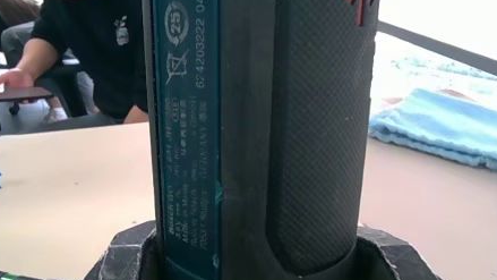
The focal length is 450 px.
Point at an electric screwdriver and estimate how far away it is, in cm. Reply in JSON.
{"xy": [262, 2], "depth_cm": 5.8}
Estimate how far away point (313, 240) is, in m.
0.07
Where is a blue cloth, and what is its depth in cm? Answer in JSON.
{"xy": [448, 127], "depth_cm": 63.3}
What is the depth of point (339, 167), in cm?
6.7
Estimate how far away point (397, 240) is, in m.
0.08
